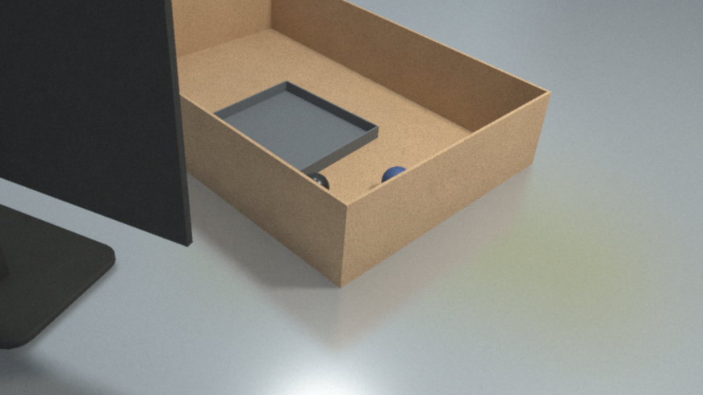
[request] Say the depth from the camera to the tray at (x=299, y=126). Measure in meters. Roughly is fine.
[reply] 1.08
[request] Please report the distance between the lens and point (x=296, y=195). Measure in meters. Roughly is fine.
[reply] 0.80
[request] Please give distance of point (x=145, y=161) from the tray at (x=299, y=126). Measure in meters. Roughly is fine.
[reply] 0.50
